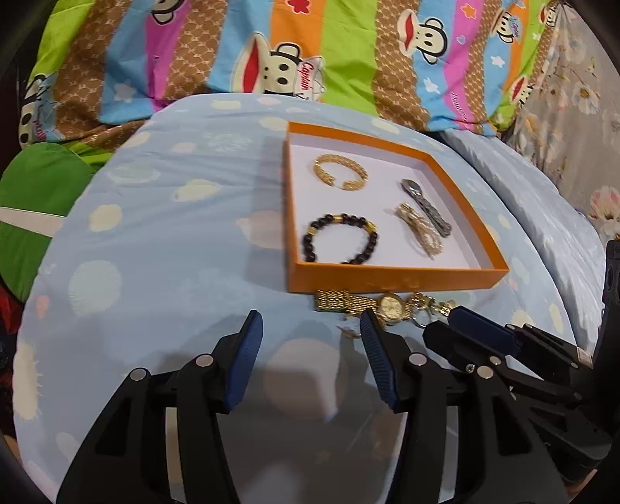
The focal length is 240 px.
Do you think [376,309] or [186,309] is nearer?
[186,309]

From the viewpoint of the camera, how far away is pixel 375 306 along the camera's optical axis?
0.500 feet

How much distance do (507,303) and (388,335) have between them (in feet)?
0.667

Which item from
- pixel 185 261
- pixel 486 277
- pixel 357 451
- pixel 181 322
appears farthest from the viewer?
pixel 486 277

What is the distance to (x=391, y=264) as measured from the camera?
18.4 cm

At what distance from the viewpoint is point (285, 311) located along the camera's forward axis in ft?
0.461

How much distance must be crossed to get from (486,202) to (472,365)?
1.212 feet

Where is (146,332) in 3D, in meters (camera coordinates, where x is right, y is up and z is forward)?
(-0.094, -0.047, 0.109)

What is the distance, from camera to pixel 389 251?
193mm

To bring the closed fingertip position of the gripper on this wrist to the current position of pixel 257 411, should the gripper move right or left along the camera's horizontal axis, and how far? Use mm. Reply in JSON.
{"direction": "left", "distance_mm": 27}

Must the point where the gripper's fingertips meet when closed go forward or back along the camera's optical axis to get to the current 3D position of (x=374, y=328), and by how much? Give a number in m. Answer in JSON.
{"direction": "back", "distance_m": 0.030}

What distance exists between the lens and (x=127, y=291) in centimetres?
11.9

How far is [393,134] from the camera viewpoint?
40.5cm

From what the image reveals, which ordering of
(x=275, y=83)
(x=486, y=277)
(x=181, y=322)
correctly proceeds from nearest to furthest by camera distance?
(x=181, y=322) < (x=486, y=277) < (x=275, y=83)

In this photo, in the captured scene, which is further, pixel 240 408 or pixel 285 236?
pixel 285 236

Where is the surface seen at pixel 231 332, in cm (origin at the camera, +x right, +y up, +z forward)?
(-4.4, -4.6, 12.4)

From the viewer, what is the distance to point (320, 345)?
13.2 cm

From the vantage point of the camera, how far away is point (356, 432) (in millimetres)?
102

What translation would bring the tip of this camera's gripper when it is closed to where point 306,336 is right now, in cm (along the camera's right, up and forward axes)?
(-0.2, -1.5, 0.3)

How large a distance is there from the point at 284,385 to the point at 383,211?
180mm

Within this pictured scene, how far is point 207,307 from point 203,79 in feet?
1.645

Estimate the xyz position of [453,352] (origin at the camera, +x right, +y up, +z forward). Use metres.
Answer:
(0.076, -0.053, 0.101)

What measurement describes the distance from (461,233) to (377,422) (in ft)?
0.733

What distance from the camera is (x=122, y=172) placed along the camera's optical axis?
18.4 centimetres

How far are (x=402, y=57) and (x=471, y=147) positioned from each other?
324mm

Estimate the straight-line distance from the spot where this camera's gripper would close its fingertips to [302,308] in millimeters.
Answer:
15

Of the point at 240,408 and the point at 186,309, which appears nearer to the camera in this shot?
the point at 240,408
